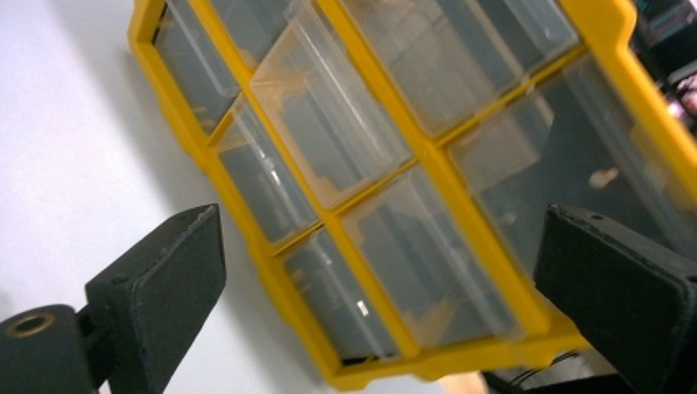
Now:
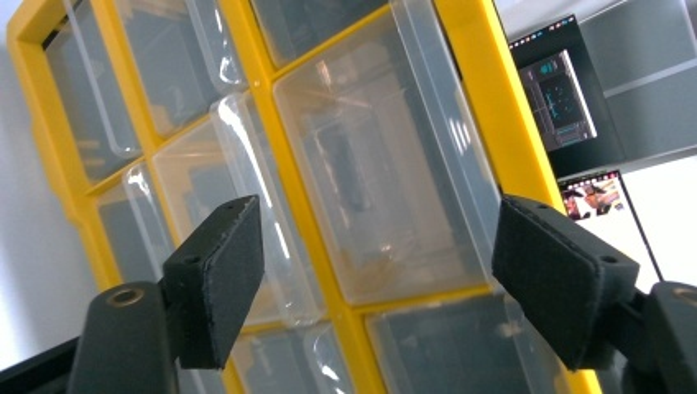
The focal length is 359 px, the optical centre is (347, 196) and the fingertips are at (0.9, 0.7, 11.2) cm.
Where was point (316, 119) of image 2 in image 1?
out of view
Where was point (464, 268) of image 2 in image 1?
[519, 63]
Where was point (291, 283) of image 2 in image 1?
[382, 138]
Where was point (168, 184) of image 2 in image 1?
[265, 104]
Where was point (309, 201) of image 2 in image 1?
[378, 63]
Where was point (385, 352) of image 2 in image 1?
[469, 169]
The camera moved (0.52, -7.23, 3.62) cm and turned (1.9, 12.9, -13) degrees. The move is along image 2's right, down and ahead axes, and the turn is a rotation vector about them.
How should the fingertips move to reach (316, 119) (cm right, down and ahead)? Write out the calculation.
Match in image 1: out of view, so can't triangulate
Estimated depth ≈ 16.8 cm
Right of the camera = (x - centre x) * depth / focal length = (316 - 347) * 16.8 / 359 = -1.5 cm
Down from the camera = (y - centre y) * depth / focal length = (119 - 196) * 16.8 / 359 = -3.6 cm
From the fingertips = (right, down, depth) - fingertips = (-1.5, -3.6, 16.8) - (0.9, 0.7, 11.2) = (-2.4, -4.3, 5.6) cm
Would closing now pinch that exact spot? no
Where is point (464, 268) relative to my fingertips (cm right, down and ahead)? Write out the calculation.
Match in image 1: (519, 63)
Lens distortion: small
Without the rotation = (519, 63) rotated by (-1.9, -12.9, 13) degrees = (449, 116)
Disparity in y = 116 - 268 = -152 px
Pixels from centre = 116 - 196 = -80 px
Depth = (focal length * move down - pixels from centre * move ahead) / disparity = (359 * (-7.23) - (-80) * 3.62) / (-152) = (-2595.57 - (-289.6)) / (-152) = -2305.97 / (-152) = 15.2 cm
Right of the camera = (x - centre x) * depth / focal length = (464 - 347) * 15.2 / 359 = 5.0 cm
Down from the camera = (y - centre y) * depth / focal length = (268 - 196) * 15.2 / 359 = 3.0 cm
From the fingertips = (right, down, depth) - fingertips = (5.0, 3.0, 15.2) - (0.9, 0.7, 11.2) = (4.1, 2.3, 4.0) cm
Would closing now pinch that exact spot? no
